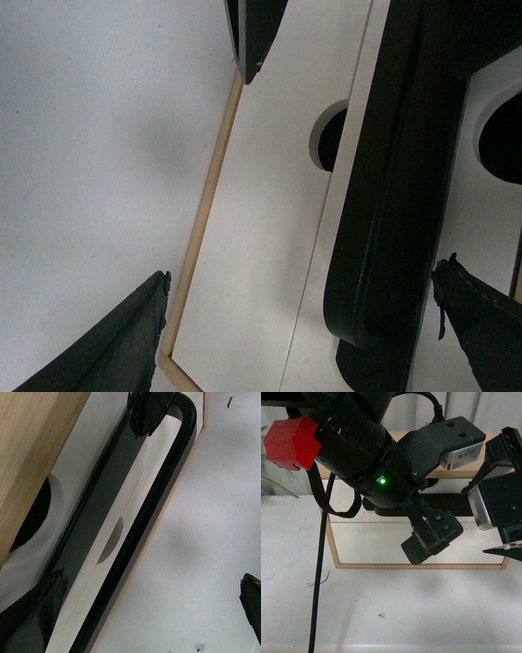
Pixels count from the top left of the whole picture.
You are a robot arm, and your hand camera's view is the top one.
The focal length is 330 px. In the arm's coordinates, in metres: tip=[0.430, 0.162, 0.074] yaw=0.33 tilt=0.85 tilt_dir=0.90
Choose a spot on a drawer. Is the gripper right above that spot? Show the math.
Drawer: pixel (489, 205)
Spot straight below the gripper: (111, 214)
Error right in the picture ≈ 0.057 m
Error up in the picture ≈ 0.021 m
Picture right, in the arm's axes = (cos(yaw), sin(yaw)) = (cos(0.33), sin(0.33)) = (0.946, 0.324)
Picture up, in the arm's axes = (-sin(yaw), cos(yaw)) = (-0.324, 0.946)
Move = error right × picture right + error up × picture up = 0.057 × (0.946, 0.324) + 0.021 × (-0.324, 0.946) = (0.047, 0.038) m
Target = tip + move = (0.430, 0.162) + (0.047, 0.038) = (0.477, 0.200) m
Length of the move = √(0.047² + 0.038²) = 0.060 m
Lined up (within 0.02 m)? 0.060 ≥ 0.02, so no
